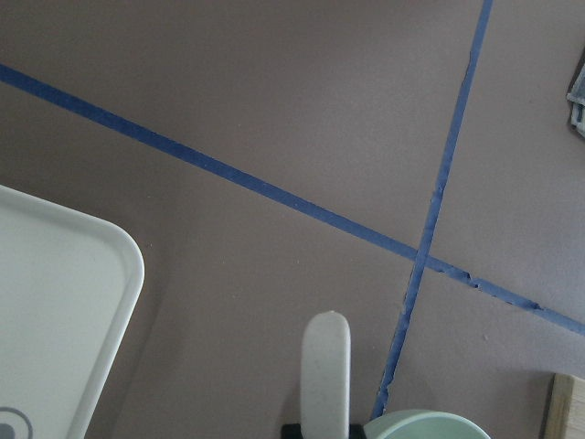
Tell me how far into the scene the surface at (527, 59) sits, measured from the camera. [centimeters] Leave out the unit.
41.0

How far into the scene is the surface at (163, 422), counting from the camera in centimeters? Leave out the unit.
26.8

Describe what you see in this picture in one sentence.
A grey-brown surface is crossed by two blue lines, with part of a white tray-like object on the left, a white round-tipped piece and a pale rounded rim at the bottom, and a wooden piece and a greyish object at the right edge.

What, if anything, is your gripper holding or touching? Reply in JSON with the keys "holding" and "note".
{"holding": "unclear", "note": "A white, round-tipped piece sticks up from the bottom edge of the view, but it can't be told whether it is a gripper finger or a held object."}

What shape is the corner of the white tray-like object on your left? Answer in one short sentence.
Its visible corner is rounded.

Which has the lower depth value, the surface at (434, 296) or the spot at (326, 375)?
spot at (326, 375)

